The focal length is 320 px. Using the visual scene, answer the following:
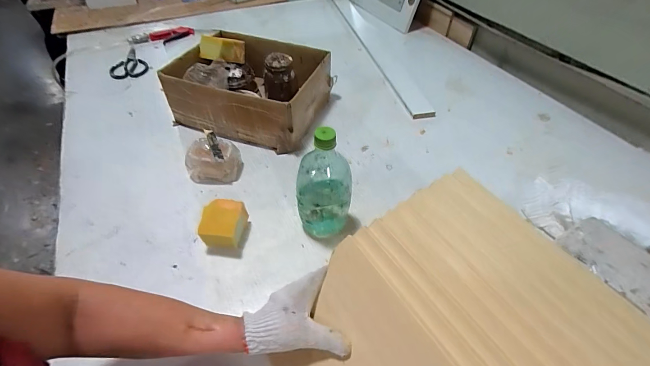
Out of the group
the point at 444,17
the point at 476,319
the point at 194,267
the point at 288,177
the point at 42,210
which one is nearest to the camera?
the point at 476,319

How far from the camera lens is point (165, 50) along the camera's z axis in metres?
1.081

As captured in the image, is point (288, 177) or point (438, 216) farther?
point (288, 177)

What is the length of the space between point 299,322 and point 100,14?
1522 millimetres

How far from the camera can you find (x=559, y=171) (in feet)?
2.285

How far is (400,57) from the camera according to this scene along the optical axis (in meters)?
1.214

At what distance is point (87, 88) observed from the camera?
923mm

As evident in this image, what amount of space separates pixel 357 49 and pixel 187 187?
0.698m

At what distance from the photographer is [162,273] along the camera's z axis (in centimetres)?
52.2

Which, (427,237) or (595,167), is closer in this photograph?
(427,237)

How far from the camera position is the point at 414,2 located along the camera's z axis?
1137 mm

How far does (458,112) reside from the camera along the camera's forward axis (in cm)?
84.1

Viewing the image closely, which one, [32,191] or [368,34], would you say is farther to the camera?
[32,191]

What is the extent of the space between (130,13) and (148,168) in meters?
0.929

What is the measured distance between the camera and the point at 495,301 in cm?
37.6

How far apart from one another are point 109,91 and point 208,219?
65.5 cm

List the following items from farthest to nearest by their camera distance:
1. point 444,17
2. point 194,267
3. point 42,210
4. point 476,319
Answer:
1. point 42,210
2. point 444,17
3. point 194,267
4. point 476,319

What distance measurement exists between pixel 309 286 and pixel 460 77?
86.7 cm

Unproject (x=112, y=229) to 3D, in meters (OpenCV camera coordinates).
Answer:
(-0.376, 0.082, 0.576)

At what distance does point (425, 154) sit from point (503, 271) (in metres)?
0.368

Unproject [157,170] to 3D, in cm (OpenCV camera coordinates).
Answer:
(-35.6, -2.6, 68.9)

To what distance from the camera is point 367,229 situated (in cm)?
42.3

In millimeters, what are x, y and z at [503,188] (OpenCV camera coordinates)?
(366, 11, 664)
